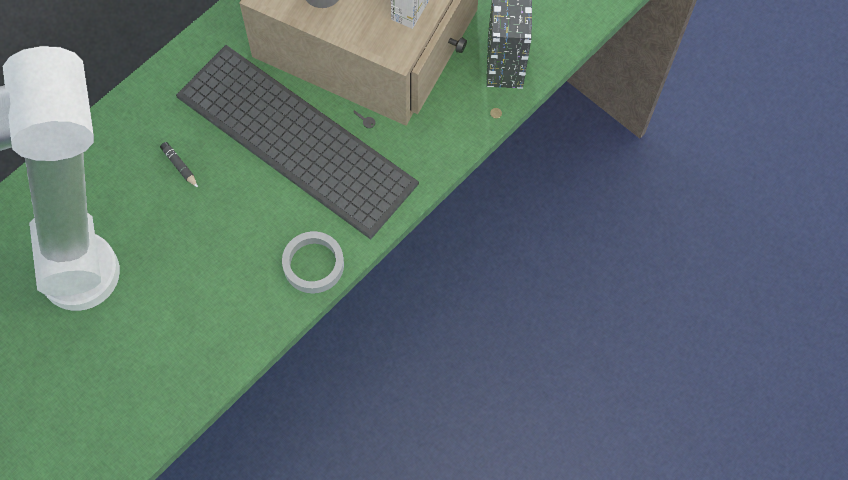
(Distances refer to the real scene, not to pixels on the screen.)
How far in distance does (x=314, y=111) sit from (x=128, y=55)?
0.67 meters

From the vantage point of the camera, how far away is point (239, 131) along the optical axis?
2.02m

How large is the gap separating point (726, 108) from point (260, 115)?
143.2 cm

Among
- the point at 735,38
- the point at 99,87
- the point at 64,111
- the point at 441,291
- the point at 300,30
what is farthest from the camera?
the point at 735,38

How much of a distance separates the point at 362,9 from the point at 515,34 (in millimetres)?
254

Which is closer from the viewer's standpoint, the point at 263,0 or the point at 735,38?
the point at 263,0

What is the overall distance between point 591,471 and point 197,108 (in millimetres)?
1224

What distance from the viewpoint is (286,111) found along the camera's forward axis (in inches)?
80.00

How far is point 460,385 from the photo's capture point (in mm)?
2711

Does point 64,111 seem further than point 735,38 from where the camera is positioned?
No

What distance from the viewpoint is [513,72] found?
202.4cm

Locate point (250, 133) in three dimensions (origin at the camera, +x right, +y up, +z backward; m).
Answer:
(-0.296, 0.182, -2.015)

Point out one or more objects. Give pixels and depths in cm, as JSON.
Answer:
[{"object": "marker", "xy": [178, 163], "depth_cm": 199.3}]

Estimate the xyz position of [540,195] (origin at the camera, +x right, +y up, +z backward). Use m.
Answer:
(0.286, 0.109, -2.898)

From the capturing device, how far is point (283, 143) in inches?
79.06

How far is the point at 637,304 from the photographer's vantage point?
279.1 centimetres

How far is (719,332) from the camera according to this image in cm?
276.6

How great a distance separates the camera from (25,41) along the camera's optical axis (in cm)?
222.1
